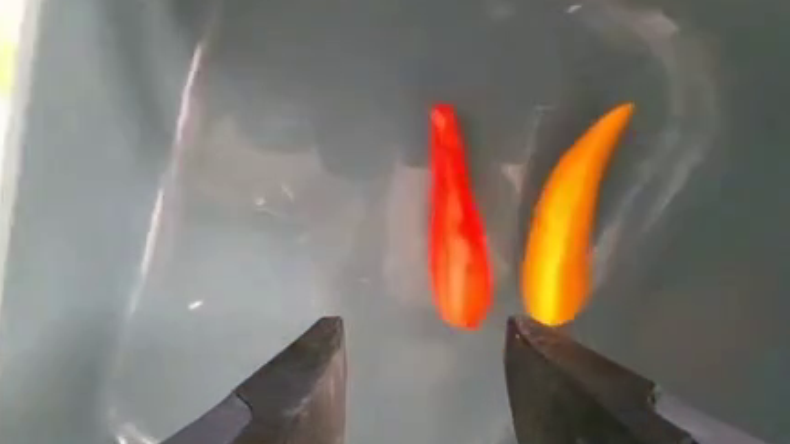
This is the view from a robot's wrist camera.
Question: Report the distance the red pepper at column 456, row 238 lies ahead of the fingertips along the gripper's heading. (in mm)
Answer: I'd say 36 mm.

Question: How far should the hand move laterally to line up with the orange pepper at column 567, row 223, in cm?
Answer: 3.4 cm right, approximately.

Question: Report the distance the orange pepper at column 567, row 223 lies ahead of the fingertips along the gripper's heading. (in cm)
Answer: 3.5 cm ahead.

